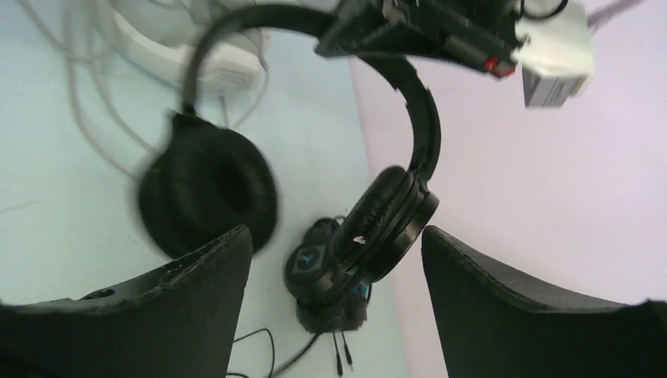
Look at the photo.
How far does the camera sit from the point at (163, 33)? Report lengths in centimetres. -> 41.2cm
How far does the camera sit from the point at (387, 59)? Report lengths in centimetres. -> 24.3cm
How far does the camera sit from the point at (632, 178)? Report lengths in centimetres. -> 55.4cm
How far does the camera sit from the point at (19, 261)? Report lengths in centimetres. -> 26.4cm
